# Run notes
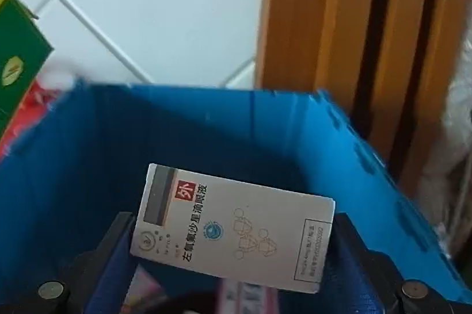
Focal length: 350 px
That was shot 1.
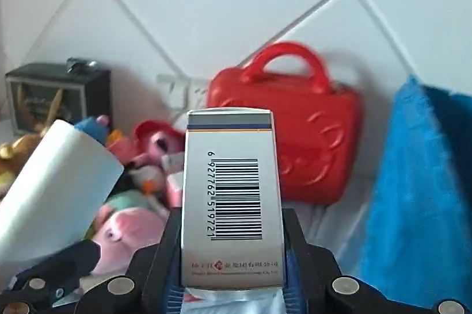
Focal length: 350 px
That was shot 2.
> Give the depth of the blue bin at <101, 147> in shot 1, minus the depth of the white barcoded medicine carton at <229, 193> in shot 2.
450 mm
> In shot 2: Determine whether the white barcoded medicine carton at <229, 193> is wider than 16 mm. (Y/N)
Y
